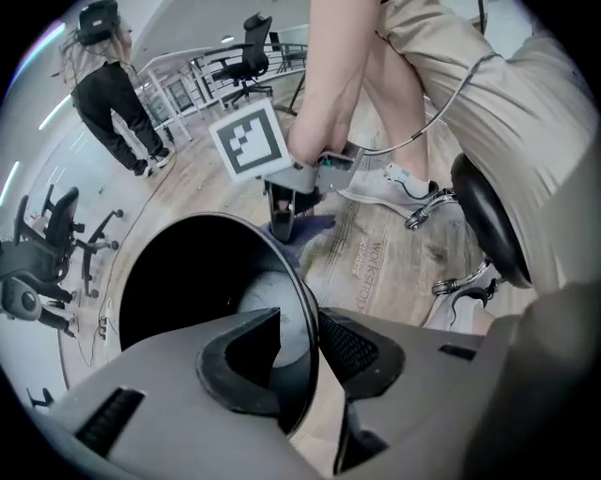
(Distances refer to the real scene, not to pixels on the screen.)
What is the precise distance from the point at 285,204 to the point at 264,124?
0.097 metres

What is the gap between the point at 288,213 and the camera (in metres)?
0.185

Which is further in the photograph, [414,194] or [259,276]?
[414,194]

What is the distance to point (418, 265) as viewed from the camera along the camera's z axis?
1.002 ft

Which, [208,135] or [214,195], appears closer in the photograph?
[214,195]

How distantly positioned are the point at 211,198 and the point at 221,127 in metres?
0.495

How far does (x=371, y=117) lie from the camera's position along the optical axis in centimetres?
71.0

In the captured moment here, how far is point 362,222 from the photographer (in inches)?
15.04

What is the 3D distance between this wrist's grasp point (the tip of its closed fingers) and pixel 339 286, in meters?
0.227

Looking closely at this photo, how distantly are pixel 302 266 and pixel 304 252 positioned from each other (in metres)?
0.038

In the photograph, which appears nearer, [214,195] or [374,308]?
[374,308]

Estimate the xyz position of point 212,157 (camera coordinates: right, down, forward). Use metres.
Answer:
(-0.507, -0.467, 0.662)

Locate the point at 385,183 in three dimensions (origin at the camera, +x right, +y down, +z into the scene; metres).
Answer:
(0.223, -0.150, 0.334)

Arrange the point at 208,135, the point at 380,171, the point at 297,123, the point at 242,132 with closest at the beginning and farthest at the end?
the point at 242,132
the point at 297,123
the point at 380,171
the point at 208,135

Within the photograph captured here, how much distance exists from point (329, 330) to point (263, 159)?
0.157 metres

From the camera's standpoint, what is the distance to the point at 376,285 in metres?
0.303

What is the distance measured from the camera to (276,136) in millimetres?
111

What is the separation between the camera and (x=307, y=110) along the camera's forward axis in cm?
12.5

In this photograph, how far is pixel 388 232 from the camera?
14.11 inches

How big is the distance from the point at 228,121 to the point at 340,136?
0.126 meters

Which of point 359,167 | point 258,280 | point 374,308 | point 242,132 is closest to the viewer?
point 242,132

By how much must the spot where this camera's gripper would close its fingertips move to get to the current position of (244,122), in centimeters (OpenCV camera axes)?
(-6.0, -15.9, -0.8)

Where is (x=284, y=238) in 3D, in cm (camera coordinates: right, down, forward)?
(-2.9, -0.1, 22.4)

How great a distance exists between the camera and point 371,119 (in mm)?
692

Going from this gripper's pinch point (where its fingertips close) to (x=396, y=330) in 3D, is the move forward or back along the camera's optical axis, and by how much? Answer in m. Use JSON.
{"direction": "back", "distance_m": 0.047}

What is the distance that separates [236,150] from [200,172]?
2.381 feet

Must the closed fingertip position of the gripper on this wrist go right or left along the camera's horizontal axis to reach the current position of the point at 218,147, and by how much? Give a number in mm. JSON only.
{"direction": "left", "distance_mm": 90}
